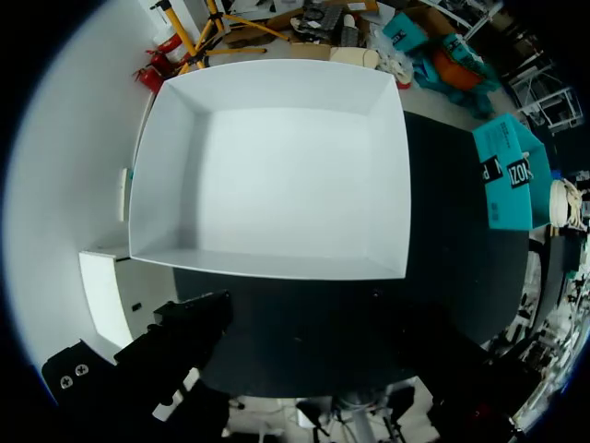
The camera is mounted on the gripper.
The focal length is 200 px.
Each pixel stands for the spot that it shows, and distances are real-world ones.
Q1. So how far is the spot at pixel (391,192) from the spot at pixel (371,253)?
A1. I get 116 mm.

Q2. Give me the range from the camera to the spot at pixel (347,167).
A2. Its depth is about 344 mm.

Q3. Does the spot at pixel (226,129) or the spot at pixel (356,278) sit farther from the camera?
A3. Farther: the spot at pixel (226,129)

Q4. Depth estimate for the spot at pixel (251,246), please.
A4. It's 344 mm away.

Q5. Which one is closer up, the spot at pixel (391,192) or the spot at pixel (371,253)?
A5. It looks like the spot at pixel (391,192) is nearer.

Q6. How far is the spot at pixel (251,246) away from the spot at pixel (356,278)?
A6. Just about 207 mm.

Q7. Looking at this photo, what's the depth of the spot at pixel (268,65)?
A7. Looks like 216 mm.

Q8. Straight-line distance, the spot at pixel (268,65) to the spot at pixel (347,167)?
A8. They're about 227 mm apart.

